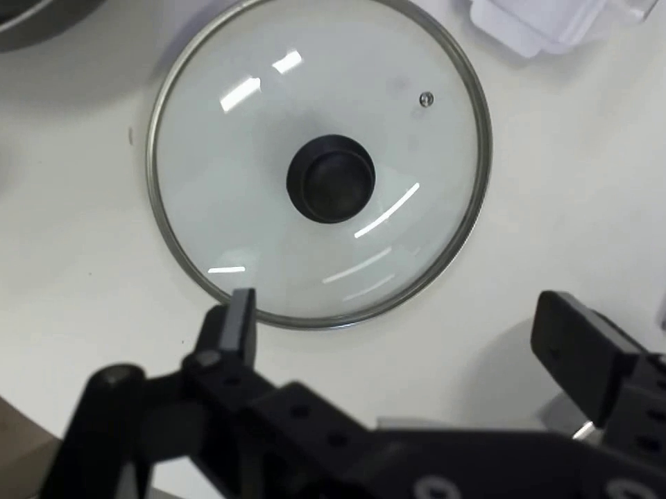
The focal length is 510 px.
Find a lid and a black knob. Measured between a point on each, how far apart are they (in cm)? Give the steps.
Lid: pixel (320, 127), depth ≈ 35.4 cm
Black knob: pixel (332, 177), depth ≈ 32.2 cm
Offset across the image ≈ 4.0 cm
Depth offset = 35.4 - 32.2 = 3.2 cm
Distance = sqrt(offset across the image^2 + depth offset^2) = sqrt(4.0^2 + 3.2^2) = 5.1 cm
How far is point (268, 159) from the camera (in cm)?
36.0
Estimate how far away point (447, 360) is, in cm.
41.2
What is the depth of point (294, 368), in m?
0.404
